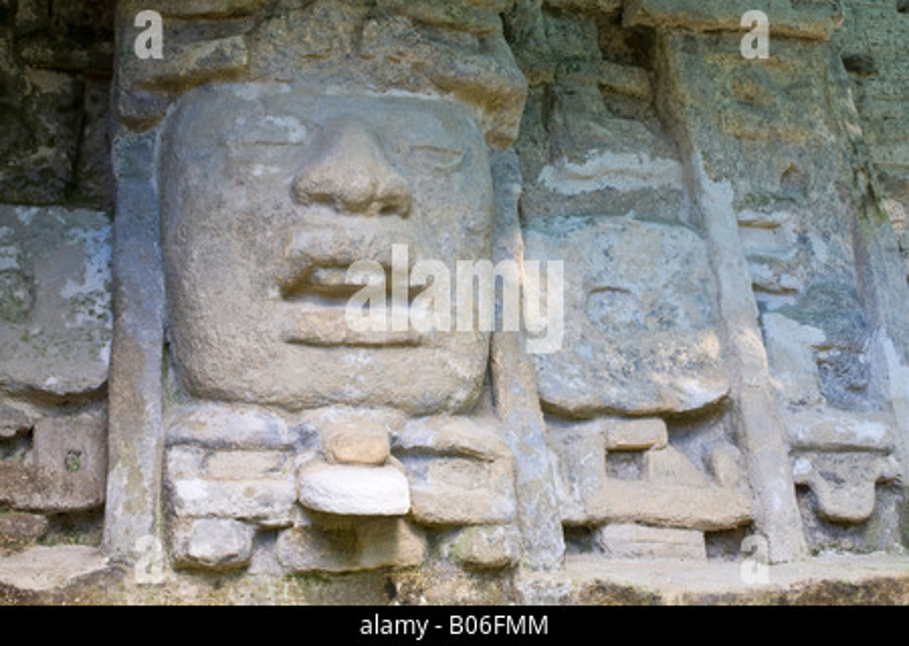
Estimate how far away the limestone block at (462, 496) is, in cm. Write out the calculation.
Endpoints: (411, 491), (514, 491)
Real span: about 22.8 cm
Span in pixels = 514 - 411 = 103 px
Focal length: about 1130 px
Depth = focal length * real span / span in pixels = 1130 * 22.8 / 103 = 250.1 cm
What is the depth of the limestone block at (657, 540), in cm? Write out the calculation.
Endpoints: (595, 537), (706, 547)
Real span: about 27.1 cm
Span in pixels = sqrt((706 - 595)^2 + (547 - 537)^2) = 111 px
Depth = focal length * real span / span in pixels = 1130 * 27.1 / 111 = 275.9 cm
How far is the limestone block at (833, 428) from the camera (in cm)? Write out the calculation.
Endpoints: (786, 429), (892, 432)
Real span: about 29.0 cm
Span in pixels = sqrt((892 - 786)^2 + (432 - 429)^2) = 106 px
Depth = focal length * real span / span in pixels = 1130 * 29.0 / 106 = 309.2 cm
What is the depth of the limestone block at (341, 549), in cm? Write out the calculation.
Endpoints: (275, 554), (425, 540)
Real span: about 31.6 cm
Span in pixels = sqrt((425 - 275)^2 + (554 - 540)^2) = 151 px
Depth = focal length * real span / span in pixels = 1130 * 31.6 / 151 = 236.5 cm
